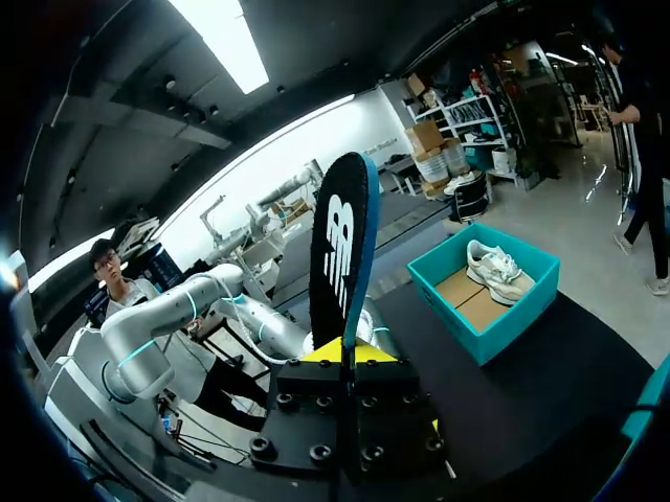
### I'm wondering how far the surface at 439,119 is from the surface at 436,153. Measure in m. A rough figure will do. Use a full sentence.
The vector from the surface at 436,153 to the surface at 439,119 has a length of 2.12 m.

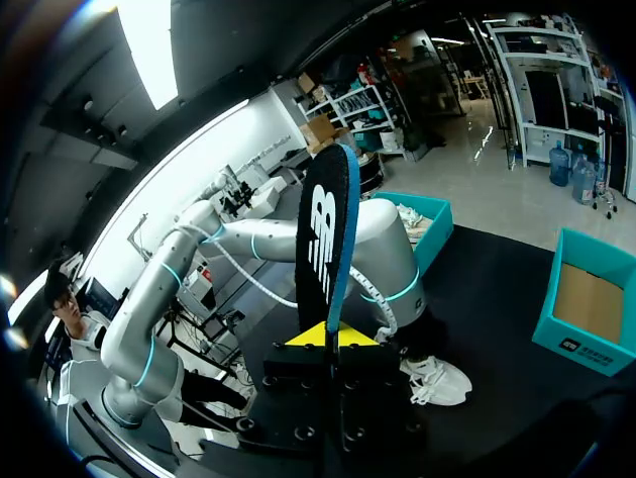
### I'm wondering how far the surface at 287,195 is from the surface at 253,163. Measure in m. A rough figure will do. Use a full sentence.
The vector from the surface at 253,163 to the surface at 287,195 has a length of 2.02 m.

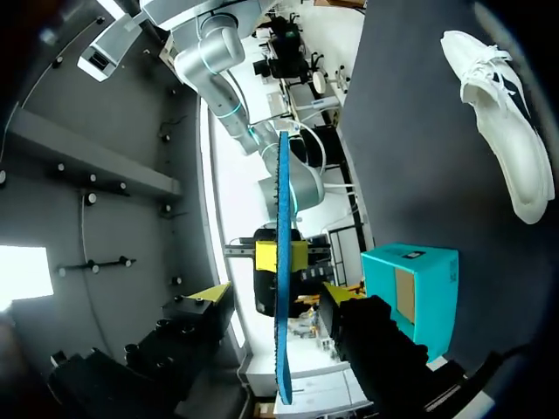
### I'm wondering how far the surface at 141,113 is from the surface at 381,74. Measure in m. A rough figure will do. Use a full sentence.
The vector from the surface at 381,74 to the surface at 141,113 has a length of 3.60 m.

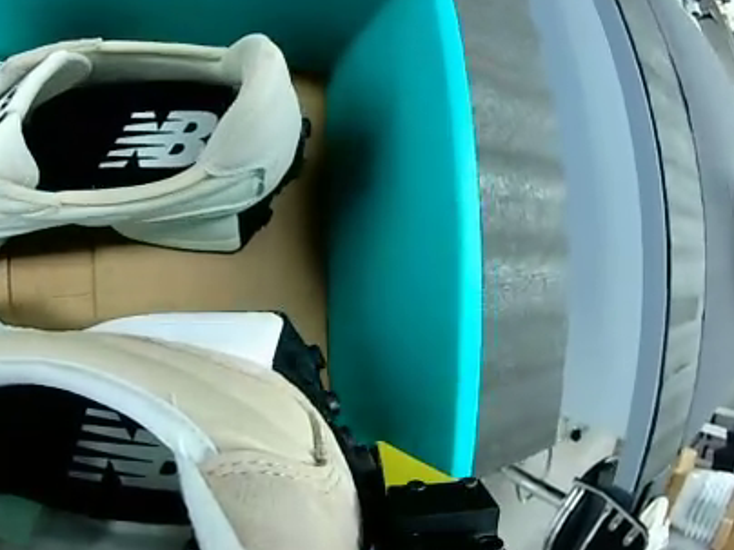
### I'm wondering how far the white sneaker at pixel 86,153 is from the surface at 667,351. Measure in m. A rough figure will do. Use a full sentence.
The vector from the surface at 667,351 to the white sneaker at pixel 86,153 has a length of 0.74 m.

